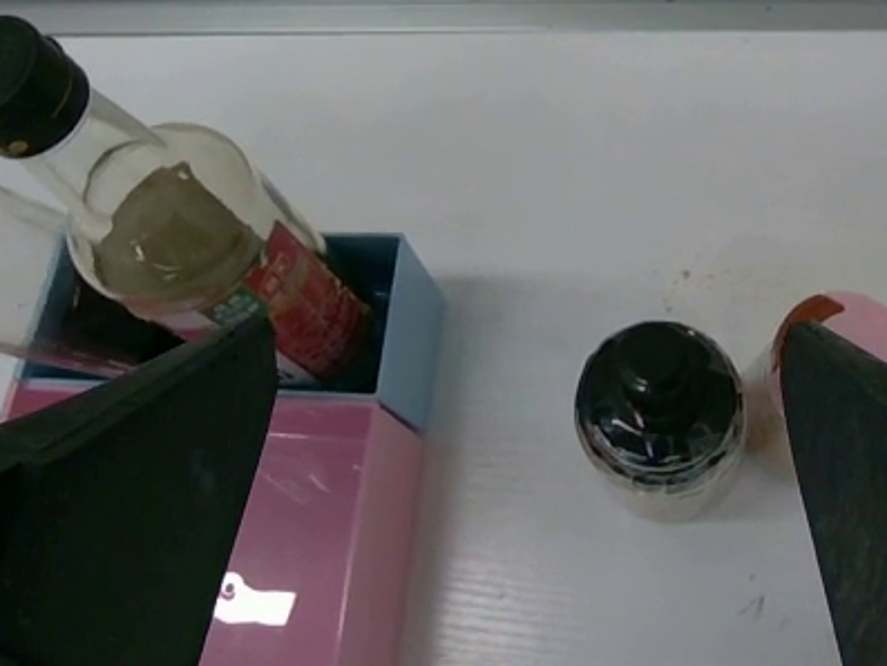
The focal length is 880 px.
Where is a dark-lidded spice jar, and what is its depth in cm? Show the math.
Location: (657, 414)
Edges: (575, 407), (742, 407)
Apparent span = 742 - 575 = 167 px
Actual span ≈ 5.7 cm
Distance from the camera = focal length × actual span / apparent span = 880 × 5.7 / 167 = 30.0 cm
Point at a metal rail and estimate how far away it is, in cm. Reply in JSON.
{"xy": [539, 7], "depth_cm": 52.6}
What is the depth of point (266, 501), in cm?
41.1
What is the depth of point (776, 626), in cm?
36.4
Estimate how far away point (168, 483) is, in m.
0.110
